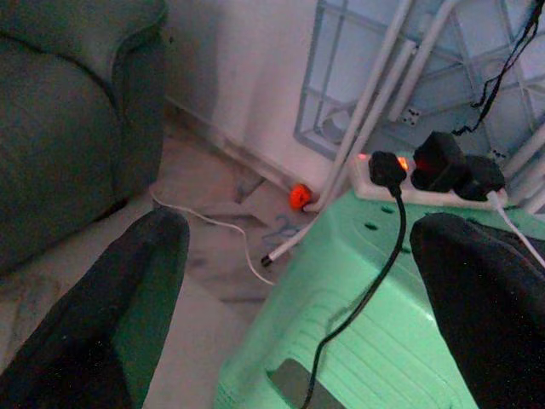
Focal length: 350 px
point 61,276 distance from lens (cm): 88.5
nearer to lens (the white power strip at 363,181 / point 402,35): white power strip at 363,181
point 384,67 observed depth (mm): 716
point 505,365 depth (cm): 6.5
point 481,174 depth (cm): 39.0
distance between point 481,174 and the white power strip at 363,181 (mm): 136
